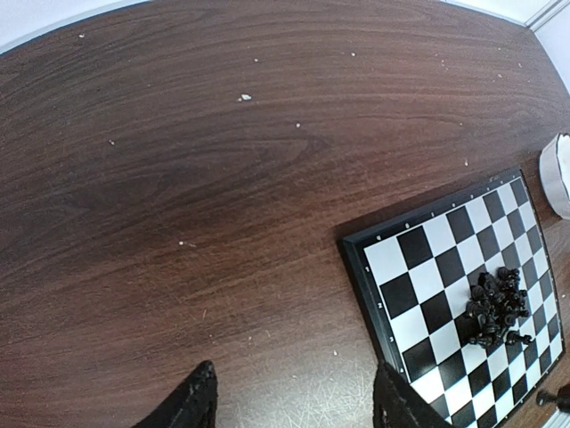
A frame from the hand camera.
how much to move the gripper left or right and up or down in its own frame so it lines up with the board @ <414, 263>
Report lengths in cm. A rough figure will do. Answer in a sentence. The sideways and vertical offset from the gripper's axis to the board @ <414, 263> is 10 centimetres right and 5 centimetres down.
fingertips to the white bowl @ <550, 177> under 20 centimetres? Nope
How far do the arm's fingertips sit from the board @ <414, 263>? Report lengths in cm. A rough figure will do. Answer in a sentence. Right now, the board @ <414, 263> is 18 centimetres from the gripper tips.
